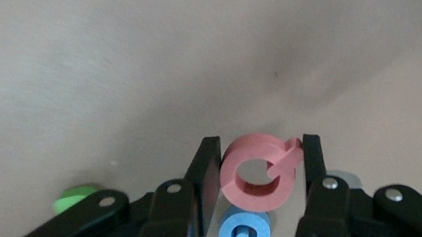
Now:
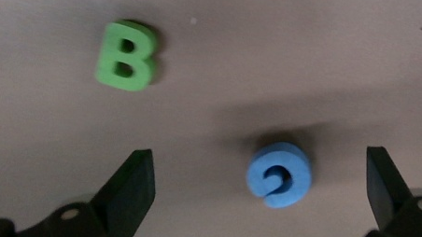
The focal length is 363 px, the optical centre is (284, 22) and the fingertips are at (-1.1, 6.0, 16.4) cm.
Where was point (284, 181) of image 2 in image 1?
out of view
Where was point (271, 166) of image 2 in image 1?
[237, 225]
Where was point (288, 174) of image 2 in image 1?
[252, 230]
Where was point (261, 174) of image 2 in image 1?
[230, 235]
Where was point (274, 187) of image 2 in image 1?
out of view
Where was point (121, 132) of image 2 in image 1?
out of view
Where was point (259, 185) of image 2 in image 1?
out of view
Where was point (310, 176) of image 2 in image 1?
[268, 224]
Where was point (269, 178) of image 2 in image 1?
out of view
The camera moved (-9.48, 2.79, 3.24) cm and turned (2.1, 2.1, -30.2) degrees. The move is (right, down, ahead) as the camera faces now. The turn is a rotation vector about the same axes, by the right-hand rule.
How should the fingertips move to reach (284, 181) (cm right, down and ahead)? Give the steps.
Same point in image 1: out of view, so can't triangulate
Depth by eye ≈ 18.7 cm
Right of the camera = (x - centre x) × depth / focal length = (284 - 284) × 18.7 / 363 = 0.0 cm
Down from the camera = (y - centre y) × depth / focal length = (181 - 22) × 18.7 / 363 = 8.2 cm
Offset = (right, down, depth) - fingertips = (0.0, 8.2, 18.7) - (-1.1, 6.0, 16.4) = (1.1, 2.2, 2.3) cm
Between the fingers? no
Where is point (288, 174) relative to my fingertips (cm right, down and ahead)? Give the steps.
Same point in image 1: (252, 230)
Lens distortion: small
With the camera's turn undone = (252, 230) rotated by (-2.1, -2.1, 30.2) degrees = (131, 200)
Parallax in x = 131 - 288 = -157 px
Pixels from centre = 131 - 284 = -153 px
Depth = (focal length × move right - pixels from centre × move ahead) / parallax = (363 × (-9.48) - (-153) × 3.24) / (-157) = (-3441.24 - (-495.72)) / (-157) = -2945.52 / (-157) = 18.8 cm
Right of the camera = (x - centre x) × depth / focal length = (288 - 284) × 18.8 / 363 = 0.2 cm
Down from the camera = (y - centre y) × depth / focal length = (174 - 22) × 18.8 / 363 = 7.9 cm
Offset = (right, down, depth) - fingertips = (0.2, 7.9, 18.8) - (-1.1, 6.0, 16.4) = (1.3, 1.9, 2.4) cm
Between the fingers? no
